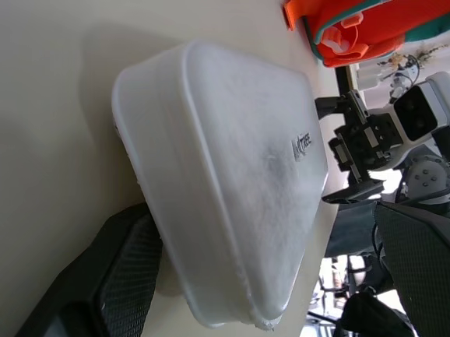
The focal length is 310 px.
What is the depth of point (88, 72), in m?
0.082
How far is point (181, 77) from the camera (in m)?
0.067
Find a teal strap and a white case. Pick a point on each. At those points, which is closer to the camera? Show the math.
Teal strap: at (444, 23), depth ~ 37.1 cm
White case: at (216, 124), depth ~ 7.4 cm
Compare the depths: 7.4 < 37.1
Answer: white case
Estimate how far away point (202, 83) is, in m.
0.071
